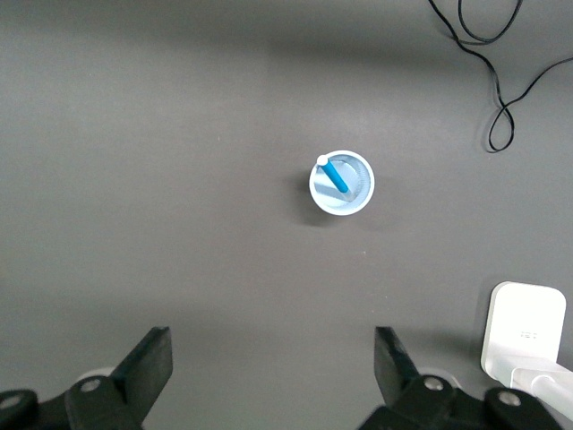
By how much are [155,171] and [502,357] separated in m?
0.650

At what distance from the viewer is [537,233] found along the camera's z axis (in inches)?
22.83

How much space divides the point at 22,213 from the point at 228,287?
1.226 feet

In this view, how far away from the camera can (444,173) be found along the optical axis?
0.576 meters

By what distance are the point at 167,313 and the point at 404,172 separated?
467mm

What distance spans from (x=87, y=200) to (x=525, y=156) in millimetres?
741

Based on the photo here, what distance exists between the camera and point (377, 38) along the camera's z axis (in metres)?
0.564

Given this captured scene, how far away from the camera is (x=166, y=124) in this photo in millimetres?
575

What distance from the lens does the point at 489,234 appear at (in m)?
0.581

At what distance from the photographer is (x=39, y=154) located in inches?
22.83

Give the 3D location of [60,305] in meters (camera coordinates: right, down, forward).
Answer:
(-0.396, 0.154, 0.595)

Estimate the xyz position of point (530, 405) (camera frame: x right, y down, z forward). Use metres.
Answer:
(0.065, 0.051, 0.092)

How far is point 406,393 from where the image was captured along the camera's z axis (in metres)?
0.104

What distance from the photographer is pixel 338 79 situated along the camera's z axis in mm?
568

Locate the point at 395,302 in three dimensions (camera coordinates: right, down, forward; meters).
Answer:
(0.181, 0.147, 0.589)

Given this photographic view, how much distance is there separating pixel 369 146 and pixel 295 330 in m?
0.335

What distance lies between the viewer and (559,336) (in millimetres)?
575

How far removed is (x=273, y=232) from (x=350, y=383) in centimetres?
29.6
